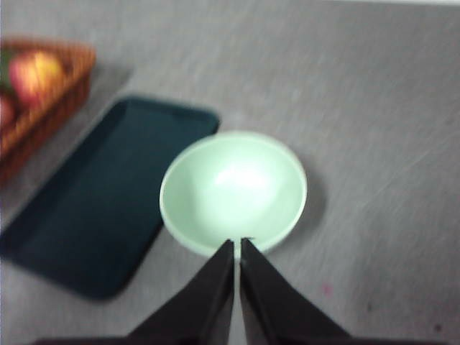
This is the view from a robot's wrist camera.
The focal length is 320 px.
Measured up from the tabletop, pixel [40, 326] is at 0.0 cm.
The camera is 30.6 cm above the tabletop.
